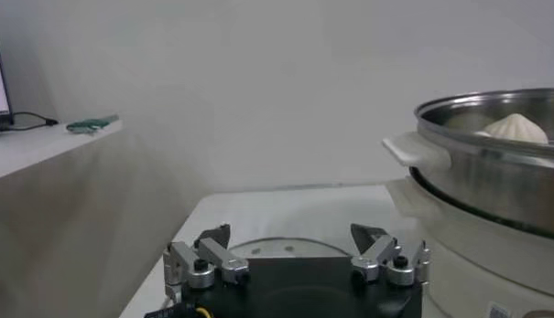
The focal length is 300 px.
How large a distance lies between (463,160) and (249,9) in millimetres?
499

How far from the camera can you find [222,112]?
67.1 cm

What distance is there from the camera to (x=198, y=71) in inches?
25.47

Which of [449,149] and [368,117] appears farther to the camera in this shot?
[368,117]

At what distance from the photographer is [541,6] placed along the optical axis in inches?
21.64

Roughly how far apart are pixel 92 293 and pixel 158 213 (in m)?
0.36

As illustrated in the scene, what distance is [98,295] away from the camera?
0.87 meters

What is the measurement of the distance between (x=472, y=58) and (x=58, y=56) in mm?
880

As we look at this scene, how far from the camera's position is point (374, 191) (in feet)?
2.13

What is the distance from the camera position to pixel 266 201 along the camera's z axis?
65.9 centimetres

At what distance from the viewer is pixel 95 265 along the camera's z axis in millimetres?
837

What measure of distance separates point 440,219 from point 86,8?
29.71 inches

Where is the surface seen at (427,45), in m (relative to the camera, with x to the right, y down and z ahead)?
(0.296, -0.225, 0.590)

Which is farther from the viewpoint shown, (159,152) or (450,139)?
(159,152)

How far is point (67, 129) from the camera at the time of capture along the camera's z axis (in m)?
0.50

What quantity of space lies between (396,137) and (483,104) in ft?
0.58

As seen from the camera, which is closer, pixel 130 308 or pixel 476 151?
pixel 476 151

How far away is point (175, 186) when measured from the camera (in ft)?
2.42

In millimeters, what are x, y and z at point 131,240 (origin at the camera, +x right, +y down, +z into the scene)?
(-391, 219, 800)

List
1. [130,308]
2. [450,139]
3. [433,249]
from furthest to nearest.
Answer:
[130,308] > [433,249] > [450,139]

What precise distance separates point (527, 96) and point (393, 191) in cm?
24.8

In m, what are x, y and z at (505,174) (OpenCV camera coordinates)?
(0.182, 0.013, 0.237)

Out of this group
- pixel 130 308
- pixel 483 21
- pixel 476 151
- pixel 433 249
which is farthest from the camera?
pixel 483 21
